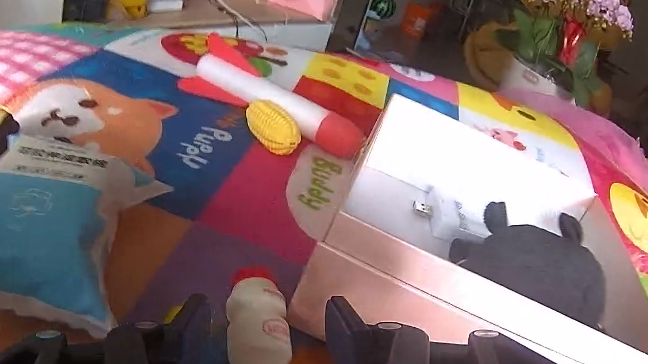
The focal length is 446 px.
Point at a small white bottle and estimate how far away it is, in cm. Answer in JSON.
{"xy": [260, 332], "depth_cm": 17.2}
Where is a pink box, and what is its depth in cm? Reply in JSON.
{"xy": [468, 293], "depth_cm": 16.0}
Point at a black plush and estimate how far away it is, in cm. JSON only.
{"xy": [533, 257], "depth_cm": 19.5}
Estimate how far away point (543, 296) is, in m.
0.182
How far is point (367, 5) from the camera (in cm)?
265.3
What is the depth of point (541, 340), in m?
0.155
